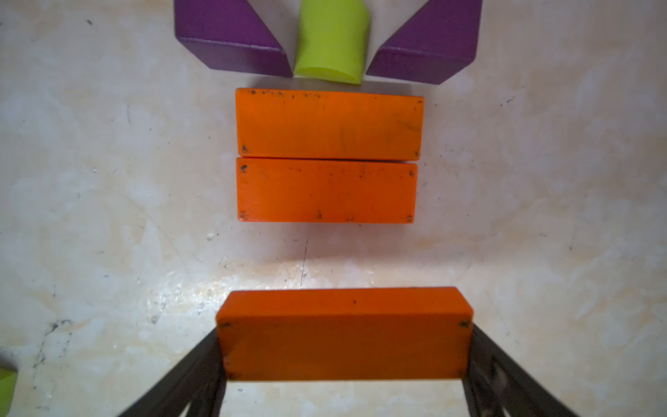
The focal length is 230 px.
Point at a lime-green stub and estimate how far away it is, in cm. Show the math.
Position in the image: (330, 40)
Edges: (298, 36), (368, 43)
Size in pixels = sqrt((368 - 298)**2 + (43 - 36)**2) = 70 px
True size ~ 3.4 cm
Depth = focal length * true size / size in pixels = 230 * 3.4 / 70 = 11.2 cm
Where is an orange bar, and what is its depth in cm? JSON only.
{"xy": [344, 335], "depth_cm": 8.3}
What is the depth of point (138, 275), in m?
0.13
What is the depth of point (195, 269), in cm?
13.2
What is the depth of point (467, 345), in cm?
8.4
